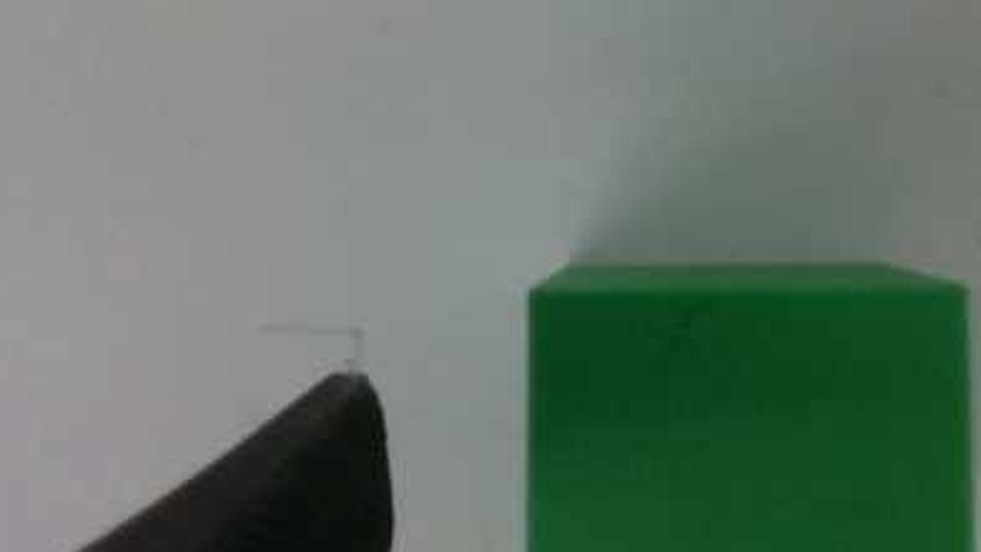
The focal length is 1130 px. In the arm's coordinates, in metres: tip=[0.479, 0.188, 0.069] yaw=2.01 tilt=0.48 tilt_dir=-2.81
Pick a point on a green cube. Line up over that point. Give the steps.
Green cube: at (751, 467)
Where the gripper would land: (721, 476)
Error right in the picture ≈ 0.004 m
Error up in the picture ≈ 0.001 m
Picture right, in the arm's axes = (cos(yaw), sin(yaw)) = (cos(2.01), sin(2.01)) = (-0.425, 0.905)
Picture up, in the arm's axes = (-sin(yaw), cos(yaw)) = (-0.905, -0.425)
Move = error right × picture right + error up × picture up = 0.004 × (-0.425, 0.905) + 0.001 × (-0.905, -0.425) = (-0.003, 0.003) m
New position = tip + move = (0.479, 0.188) + (-0.003, 0.003) = (0.476, 0.191) m
Distance to move = √((-0.003)² + 0.003²) = 0.004 m
Lined up before the move (within 0.02 m)? 0.004 < 0.02, so yes
